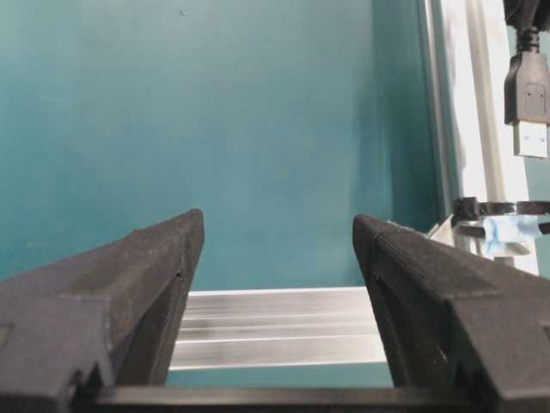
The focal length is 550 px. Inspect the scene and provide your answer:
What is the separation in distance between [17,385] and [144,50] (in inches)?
8.17

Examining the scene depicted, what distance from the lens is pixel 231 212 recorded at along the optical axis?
0.252m

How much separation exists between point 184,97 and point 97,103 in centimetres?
4.1

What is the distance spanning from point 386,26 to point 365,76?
0.098ft

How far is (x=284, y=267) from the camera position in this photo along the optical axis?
0.812ft

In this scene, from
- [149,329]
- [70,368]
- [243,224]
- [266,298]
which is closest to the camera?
[70,368]

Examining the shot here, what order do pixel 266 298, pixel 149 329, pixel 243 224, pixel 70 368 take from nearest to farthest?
pixel 70 368 → pixel 149 329 → pixel 266 298 → pixel 243 224

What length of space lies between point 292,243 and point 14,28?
171 millimetres

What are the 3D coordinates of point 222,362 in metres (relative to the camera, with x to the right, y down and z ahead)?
(-0.017, 0.064, 0.218)

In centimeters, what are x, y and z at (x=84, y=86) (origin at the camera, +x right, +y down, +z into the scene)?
(-8.6, -5.6, 26.1)

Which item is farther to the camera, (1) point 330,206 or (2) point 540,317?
(1) point 330,206

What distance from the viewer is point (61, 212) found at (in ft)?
0.812

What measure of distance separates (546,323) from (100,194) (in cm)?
20.4

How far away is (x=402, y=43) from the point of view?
0.902ft

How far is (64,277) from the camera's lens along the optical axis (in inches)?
4.31

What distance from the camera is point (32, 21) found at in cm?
26.7

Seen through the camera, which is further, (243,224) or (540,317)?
(243,224)

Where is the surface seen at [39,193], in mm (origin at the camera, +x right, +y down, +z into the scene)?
(-103, -5, 249)

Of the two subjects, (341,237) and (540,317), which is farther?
(341,237)

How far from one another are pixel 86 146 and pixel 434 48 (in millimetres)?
170

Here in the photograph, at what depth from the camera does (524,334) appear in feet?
0.287

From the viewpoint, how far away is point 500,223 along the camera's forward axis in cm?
21.3

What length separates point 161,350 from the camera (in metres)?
0.127
